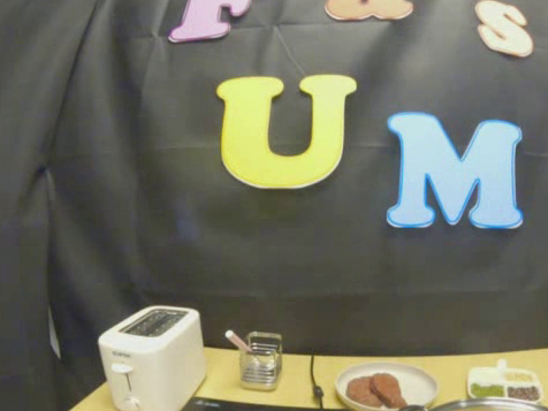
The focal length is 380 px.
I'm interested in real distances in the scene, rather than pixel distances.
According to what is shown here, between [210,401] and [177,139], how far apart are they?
0.709 metres

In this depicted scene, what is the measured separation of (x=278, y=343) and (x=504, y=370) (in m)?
0.523

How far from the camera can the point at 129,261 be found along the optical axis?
94.2cm

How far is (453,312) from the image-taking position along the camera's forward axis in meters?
0.809

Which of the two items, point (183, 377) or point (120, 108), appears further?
point (120, 108)

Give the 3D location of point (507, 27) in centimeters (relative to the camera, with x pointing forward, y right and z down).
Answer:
(78.1, 62.3, -61.3)

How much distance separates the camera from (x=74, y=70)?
0.989 meters

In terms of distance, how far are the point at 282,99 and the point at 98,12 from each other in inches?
31.17

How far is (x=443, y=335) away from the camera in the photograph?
31.92 inches

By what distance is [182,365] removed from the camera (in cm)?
60.2

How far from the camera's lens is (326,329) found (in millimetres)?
867

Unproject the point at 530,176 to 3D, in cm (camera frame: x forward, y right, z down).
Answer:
(77.4, 64.4, -10.4)

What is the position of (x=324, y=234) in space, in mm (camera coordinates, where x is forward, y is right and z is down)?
(877, 120, 78)

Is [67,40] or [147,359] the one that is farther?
[67,40]

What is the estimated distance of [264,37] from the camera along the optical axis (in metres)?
0.916

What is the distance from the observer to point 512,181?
30.84 inches

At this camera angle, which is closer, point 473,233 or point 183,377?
point 183,377

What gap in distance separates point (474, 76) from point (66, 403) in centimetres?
153.5

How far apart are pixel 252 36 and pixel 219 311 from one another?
83.9cm

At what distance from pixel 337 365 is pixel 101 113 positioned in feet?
3.254

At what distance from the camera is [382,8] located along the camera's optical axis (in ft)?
2.801

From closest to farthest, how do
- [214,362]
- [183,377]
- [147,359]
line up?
[147,359]
[183,377]
[214,362]

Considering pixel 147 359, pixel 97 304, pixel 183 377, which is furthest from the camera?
pixel 97 304
